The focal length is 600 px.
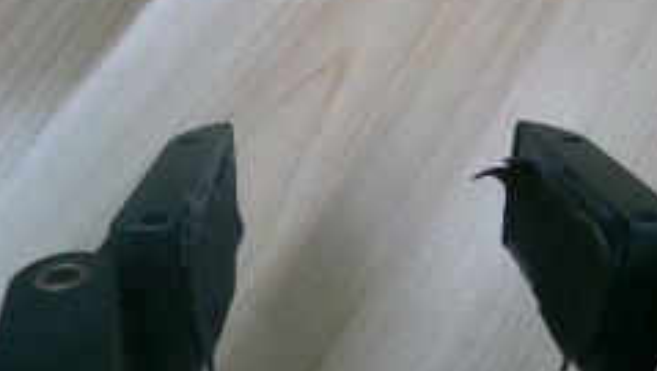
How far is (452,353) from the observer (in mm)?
147

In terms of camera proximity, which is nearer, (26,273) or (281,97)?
(26,273)

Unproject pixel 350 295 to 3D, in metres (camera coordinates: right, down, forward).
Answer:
(0.005, 0.027, 0.145)

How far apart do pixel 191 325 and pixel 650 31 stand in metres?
0.160

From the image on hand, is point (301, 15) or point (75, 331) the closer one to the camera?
point (75, 331)

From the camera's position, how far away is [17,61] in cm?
14.4

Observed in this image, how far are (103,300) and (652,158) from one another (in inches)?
6.02

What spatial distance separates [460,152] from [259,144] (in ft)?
0.172

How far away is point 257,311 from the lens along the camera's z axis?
5.57 inches

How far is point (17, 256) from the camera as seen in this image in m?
0.136

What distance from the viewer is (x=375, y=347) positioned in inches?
5.67

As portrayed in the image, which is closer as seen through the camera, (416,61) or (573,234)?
(573,234)

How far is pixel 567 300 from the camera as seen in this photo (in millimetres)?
87

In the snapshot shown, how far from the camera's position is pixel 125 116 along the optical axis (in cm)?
14.6

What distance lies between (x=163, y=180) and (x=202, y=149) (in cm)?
1.1

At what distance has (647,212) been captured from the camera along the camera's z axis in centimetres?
7.6

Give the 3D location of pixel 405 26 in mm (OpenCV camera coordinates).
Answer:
(21, -43, 161)

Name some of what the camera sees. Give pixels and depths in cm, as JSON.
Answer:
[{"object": "table", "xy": [410, 26], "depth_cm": 16.2}]
